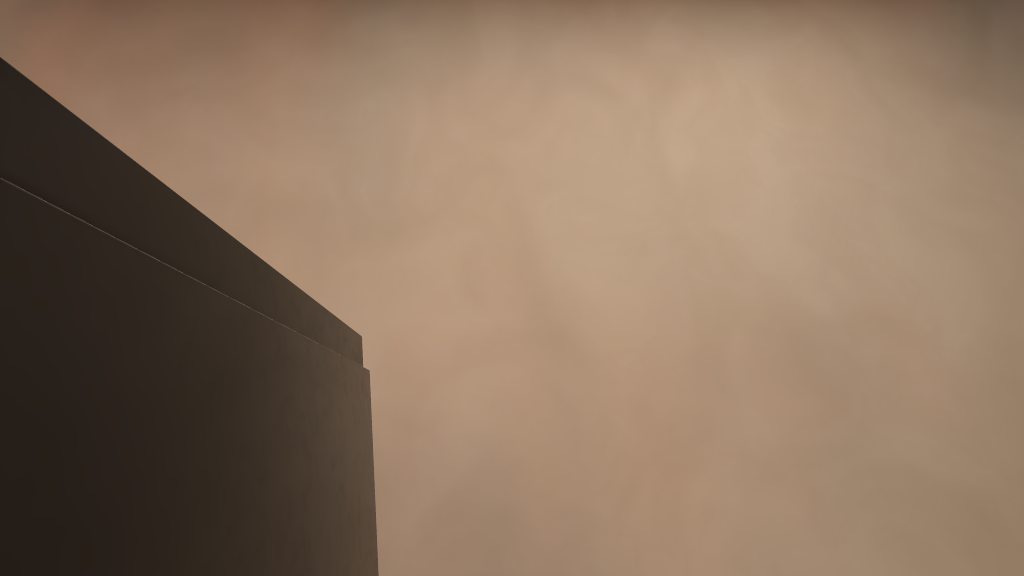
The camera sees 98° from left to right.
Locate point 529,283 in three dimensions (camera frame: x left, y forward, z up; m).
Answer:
(-0.044, 1.129, 0.011)

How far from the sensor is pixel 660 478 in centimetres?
101.3

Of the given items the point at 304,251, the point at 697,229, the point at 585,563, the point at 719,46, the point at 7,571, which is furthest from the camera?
the point at 719,46

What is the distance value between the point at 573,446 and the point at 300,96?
1.169 m

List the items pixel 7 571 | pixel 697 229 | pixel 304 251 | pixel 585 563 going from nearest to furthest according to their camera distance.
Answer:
pixel 7 571 < pixel 585 563 < pixel 304 251 < pixel 697 229

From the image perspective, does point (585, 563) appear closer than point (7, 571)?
No

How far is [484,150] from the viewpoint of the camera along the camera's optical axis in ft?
4.050

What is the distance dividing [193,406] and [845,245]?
4.799 feet

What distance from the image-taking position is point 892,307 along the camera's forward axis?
117.6 cm

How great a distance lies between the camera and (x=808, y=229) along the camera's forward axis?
1.229 m

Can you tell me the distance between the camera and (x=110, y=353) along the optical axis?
21.6cm

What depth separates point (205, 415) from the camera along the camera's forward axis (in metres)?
0.285

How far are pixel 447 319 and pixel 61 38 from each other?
1.348 meters

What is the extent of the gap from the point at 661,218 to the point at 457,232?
0.545 m

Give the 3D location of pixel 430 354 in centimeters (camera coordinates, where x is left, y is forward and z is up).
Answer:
(19.2, 106.0, -15.7)

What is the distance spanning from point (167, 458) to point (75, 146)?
6.78 inches

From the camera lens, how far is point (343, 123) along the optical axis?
4.036ft

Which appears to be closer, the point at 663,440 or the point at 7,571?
the point at 7,571

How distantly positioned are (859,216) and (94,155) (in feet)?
5.139

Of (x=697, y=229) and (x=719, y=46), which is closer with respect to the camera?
(x=697, y=229)

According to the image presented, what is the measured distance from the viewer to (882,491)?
3.400 feet

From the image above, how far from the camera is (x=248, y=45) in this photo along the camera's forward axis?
50.60 inches

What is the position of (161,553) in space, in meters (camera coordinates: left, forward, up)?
(0.182, 0.234, -0.138)
